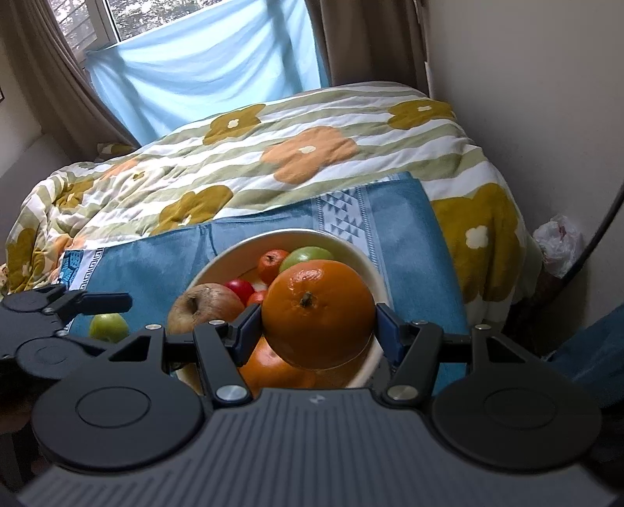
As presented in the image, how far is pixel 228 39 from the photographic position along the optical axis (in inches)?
47.09

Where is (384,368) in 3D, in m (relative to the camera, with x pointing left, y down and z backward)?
(-0.057, 0.105, -0.219)

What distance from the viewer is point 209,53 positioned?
48.52 inches

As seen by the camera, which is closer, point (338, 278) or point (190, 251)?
point (338, 278)

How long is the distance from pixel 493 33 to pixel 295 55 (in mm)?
1031

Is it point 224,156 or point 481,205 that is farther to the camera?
point 224,156

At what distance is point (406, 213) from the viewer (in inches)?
12.78

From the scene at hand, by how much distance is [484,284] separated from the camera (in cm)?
48.2

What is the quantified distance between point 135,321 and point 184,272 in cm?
9.4

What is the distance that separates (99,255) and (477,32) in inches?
46.99

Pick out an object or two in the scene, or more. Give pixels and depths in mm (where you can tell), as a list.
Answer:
- pale blue sheet [202,66]: 1276 mm
- small red fruit [240,289]

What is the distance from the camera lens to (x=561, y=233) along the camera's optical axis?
0.532 m

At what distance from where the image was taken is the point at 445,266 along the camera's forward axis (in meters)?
0.264

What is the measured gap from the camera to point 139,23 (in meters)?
1.021

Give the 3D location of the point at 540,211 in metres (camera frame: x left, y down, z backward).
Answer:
(-0.662, -0.088, -0.663)

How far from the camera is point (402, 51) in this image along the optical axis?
114.2 centimetres

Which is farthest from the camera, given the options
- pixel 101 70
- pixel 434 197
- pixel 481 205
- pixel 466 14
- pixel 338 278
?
pixel 101 70

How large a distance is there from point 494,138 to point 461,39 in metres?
0.391
